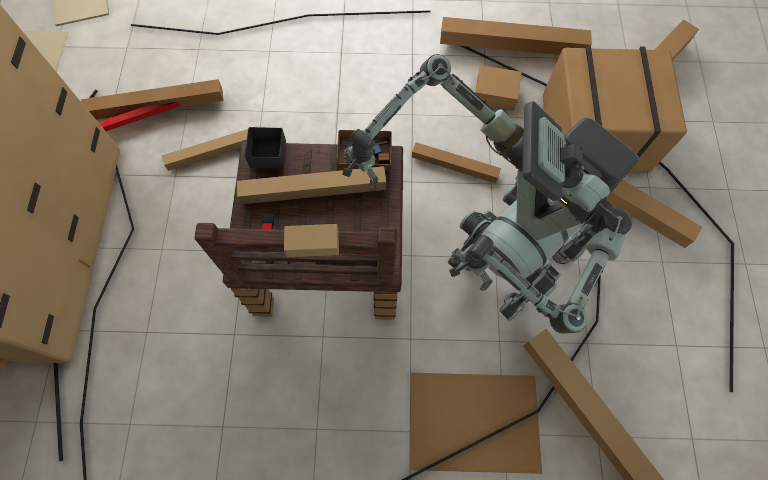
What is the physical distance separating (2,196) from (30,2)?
6.170ft

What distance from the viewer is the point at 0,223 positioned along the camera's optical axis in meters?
2.000

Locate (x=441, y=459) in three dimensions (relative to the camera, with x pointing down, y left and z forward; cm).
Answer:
(91.4, -24.0, 233.5)

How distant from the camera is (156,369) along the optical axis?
2.483 m

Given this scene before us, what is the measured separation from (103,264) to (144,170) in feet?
1.703

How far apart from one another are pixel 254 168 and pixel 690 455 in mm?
2183

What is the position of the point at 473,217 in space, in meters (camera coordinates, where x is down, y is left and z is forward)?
(-0.091, -0.363, 2.272)

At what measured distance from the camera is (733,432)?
2.399 metres

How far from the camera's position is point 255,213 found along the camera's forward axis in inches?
87.36

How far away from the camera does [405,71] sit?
3.091m

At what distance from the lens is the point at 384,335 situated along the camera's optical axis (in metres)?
2.545

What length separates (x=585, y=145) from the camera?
6.532ft

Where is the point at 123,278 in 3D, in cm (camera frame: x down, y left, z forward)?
(18.1, 122.6, 263.9)

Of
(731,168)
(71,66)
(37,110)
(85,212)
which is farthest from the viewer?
(71,66)

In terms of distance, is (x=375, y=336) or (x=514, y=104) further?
(x=514, y=104)

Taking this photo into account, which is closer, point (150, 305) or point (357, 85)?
point (150, 305)

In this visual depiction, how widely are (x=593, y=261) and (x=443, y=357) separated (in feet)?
3.243

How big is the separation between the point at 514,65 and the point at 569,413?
185.2 centimetres

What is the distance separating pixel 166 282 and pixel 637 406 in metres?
2.196

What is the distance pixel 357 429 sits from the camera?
7.856 ft

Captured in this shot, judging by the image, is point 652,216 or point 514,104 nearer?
point 652,216

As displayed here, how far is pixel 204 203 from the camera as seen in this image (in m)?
2.786

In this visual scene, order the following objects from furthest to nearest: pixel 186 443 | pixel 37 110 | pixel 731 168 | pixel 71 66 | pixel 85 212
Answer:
1. pixel 71 66
2. pixel 731 168
3. pixel 85 212
4. pixel 186 443
5. pixel 37 110
